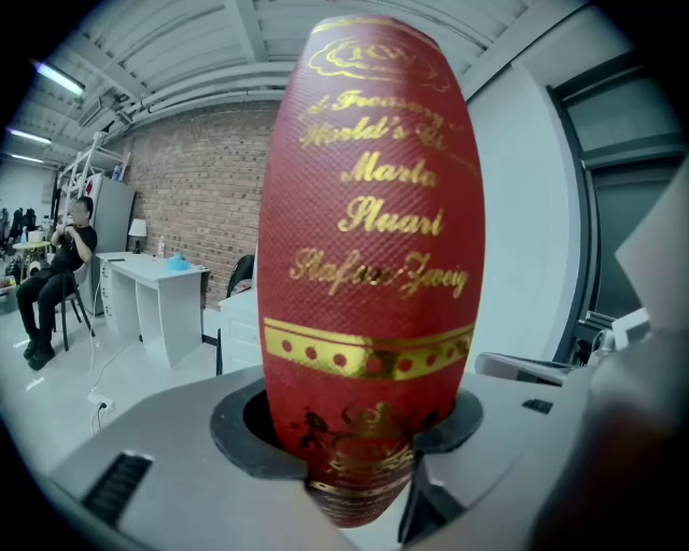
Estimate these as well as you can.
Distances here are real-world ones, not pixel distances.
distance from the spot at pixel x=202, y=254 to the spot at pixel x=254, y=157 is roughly 3 feet
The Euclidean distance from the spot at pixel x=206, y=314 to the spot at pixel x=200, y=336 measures 1 foot.
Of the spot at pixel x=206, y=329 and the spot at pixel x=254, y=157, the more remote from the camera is the spot at pixel x=206, y=329.
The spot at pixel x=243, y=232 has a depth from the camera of 4 feet.
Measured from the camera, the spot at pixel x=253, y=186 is 4 feet away.
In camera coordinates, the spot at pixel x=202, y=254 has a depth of 4 feet.
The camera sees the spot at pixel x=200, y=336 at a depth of 4 feet.
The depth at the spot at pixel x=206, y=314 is 4 feet.
